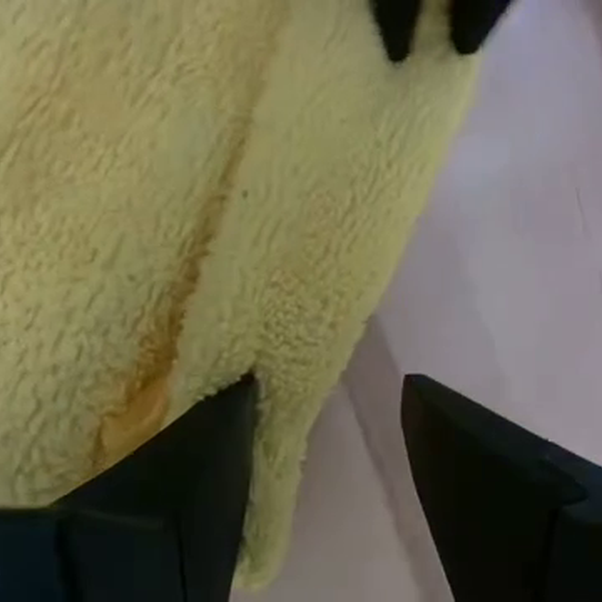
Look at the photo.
The fingertips will meet the yellow towel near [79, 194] after a gripper-frame move of 4cm left, 4cm up and 0cm forward.
